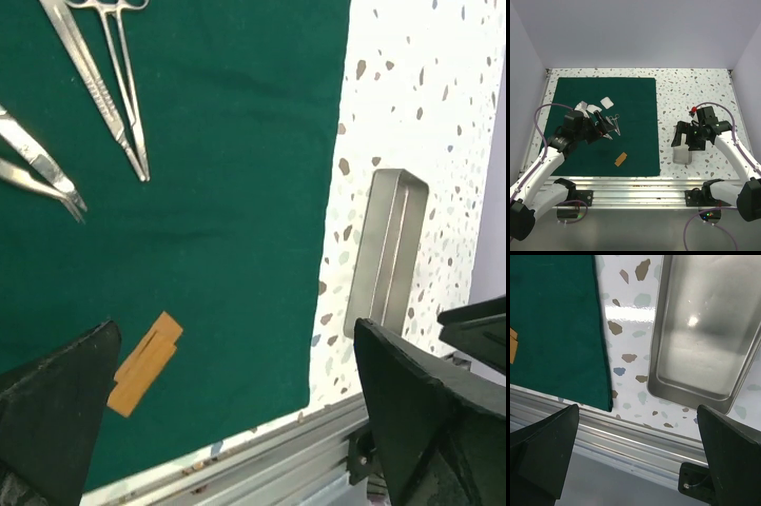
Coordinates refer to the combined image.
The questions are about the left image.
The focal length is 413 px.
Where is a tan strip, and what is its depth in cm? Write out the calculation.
Location: (145, 364)
Endpoints: (115, 411), (168, 337)
Size in the image = sqrt((168 - 115)^2 + (411 - 337)^2) = 91 px
Real size ≈ 6.1 cm
Depth = focal length * real size / size in the image = 413 * 6.1 / 91 = 27.7 cm
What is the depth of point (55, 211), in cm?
23.5
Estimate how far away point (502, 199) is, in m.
0.72
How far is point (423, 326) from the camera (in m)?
0.62
